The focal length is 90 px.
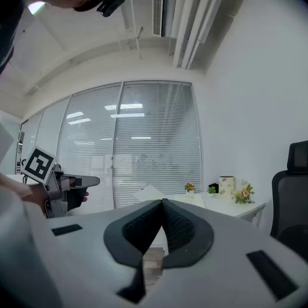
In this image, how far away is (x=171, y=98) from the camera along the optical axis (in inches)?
44.74

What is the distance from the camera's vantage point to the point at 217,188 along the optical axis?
0.896 m

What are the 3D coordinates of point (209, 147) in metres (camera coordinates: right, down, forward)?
(0.686, -0.079, 1.003)

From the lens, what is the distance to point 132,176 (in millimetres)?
1019

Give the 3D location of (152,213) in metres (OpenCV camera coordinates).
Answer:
(-0.002, 0.062, 0.084)

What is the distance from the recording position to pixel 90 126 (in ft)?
3.542

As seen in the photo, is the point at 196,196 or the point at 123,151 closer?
the point at 196,196

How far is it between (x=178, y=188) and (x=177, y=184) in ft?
0.145

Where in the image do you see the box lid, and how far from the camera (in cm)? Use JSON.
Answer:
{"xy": [150, 193], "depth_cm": 72.9}

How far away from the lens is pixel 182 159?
1043 mm

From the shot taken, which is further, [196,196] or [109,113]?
[109,113]

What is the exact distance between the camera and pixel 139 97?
1136 mm

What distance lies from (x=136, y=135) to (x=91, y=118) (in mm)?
698

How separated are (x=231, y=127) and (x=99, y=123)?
62.78 inches

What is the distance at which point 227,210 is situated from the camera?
446 mm

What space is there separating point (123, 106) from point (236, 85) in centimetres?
138.3

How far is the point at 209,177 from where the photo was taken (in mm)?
959
